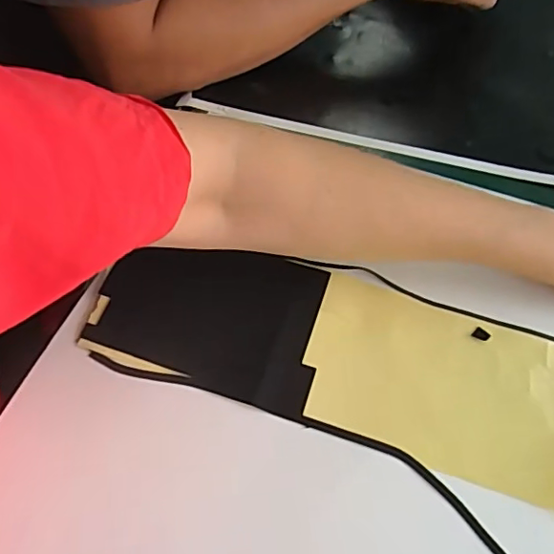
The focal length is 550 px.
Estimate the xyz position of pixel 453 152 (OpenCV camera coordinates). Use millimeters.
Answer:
(150, -106, 459)

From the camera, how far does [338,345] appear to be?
1.173 feet

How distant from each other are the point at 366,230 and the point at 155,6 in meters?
0.247

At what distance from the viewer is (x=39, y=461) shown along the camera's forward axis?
0.318m

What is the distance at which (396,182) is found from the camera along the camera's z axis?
0.318 m

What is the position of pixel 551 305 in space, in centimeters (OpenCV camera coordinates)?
(19.1, 1.9, 38.1)

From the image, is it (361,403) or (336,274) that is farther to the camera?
(336,274)

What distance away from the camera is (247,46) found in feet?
1.454

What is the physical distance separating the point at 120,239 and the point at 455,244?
7.86 inches

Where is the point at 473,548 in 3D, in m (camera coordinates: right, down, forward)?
(0.104, 0.142, 0.302)

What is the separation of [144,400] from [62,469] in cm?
5.5

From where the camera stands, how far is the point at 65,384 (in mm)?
337

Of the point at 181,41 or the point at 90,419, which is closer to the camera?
the point at 90,419

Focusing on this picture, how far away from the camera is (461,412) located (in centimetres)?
33.9

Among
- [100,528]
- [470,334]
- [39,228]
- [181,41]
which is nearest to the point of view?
[39,228]

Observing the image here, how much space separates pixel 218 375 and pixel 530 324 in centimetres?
21.1

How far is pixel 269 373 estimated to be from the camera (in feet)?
1.115

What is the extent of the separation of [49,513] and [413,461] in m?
0.200

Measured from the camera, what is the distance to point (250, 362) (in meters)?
0.343

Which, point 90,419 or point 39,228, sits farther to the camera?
point 90,419

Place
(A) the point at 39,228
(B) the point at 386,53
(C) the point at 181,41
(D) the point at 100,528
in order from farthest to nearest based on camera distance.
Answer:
(B) the point at 386,53 > (C) the point at 181,41 > (D) the point at 100,528 > (A) the point at 39,228

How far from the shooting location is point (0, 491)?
1.016 feet

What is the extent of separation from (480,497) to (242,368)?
0.151 meters
